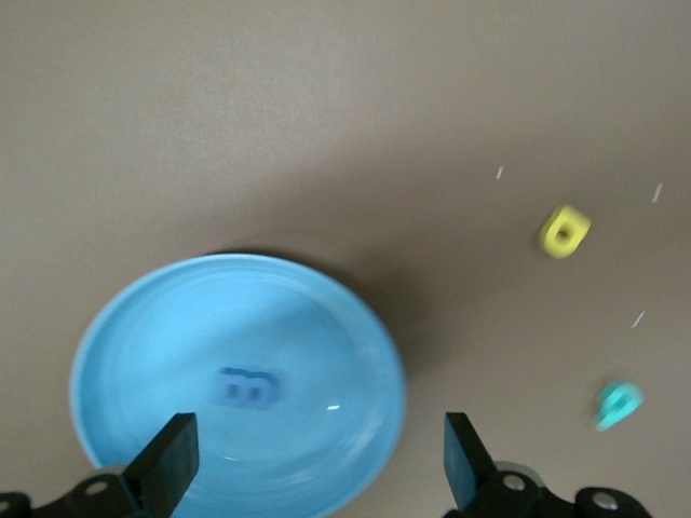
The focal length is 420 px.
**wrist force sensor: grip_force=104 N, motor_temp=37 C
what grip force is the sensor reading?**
Grip force is 104 N.

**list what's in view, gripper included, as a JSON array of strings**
["blue plate", "blue letter-shaped piece", "small yellow piece with a hole", "small teal piece", "black gripper fingers"]

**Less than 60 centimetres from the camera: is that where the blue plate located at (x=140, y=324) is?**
Yep.

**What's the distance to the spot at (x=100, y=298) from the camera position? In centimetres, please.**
25.6 centimetres.

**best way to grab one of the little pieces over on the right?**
pinch gently by its sides

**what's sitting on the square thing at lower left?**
It's round, not square, and a blue letter-shaped piece is on it.

